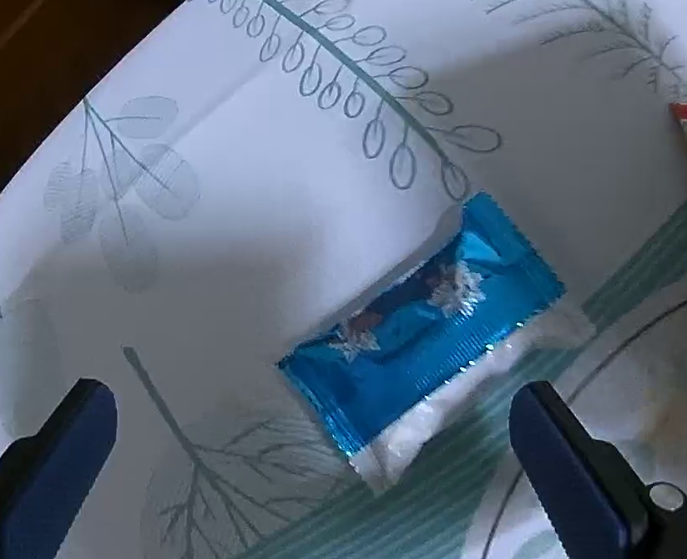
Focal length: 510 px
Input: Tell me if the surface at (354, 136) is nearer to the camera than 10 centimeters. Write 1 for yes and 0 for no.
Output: 0
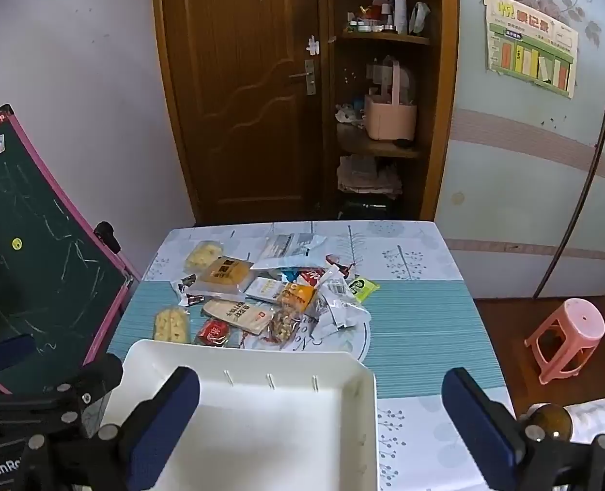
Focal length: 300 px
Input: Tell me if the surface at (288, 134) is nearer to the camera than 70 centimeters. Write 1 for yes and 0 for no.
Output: 0
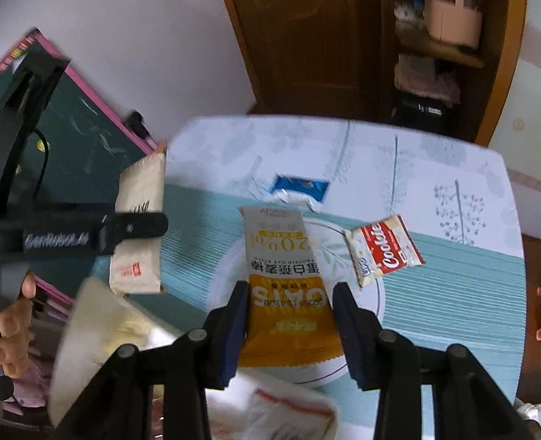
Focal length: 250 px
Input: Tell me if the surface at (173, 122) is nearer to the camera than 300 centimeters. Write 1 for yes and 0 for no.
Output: 1
